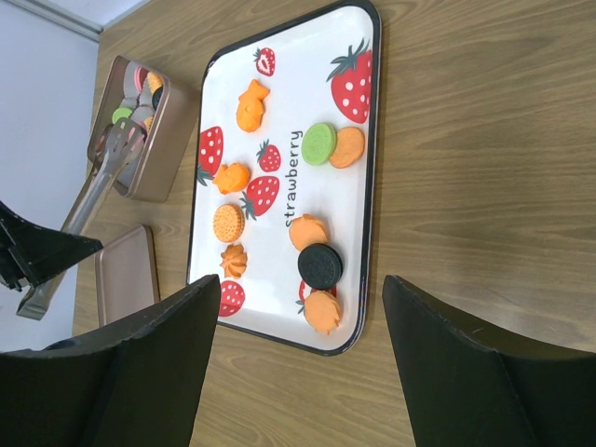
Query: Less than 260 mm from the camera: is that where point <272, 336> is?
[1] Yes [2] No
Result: 2
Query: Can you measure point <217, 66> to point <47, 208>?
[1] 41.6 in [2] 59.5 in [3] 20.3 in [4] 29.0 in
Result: 3
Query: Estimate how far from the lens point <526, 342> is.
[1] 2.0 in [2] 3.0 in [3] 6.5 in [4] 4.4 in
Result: 2
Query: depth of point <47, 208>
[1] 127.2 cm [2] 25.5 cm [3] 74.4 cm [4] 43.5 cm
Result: 3
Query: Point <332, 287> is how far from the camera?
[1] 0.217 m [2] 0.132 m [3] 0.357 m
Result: 3
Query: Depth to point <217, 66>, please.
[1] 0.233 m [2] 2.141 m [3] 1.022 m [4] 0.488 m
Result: 4
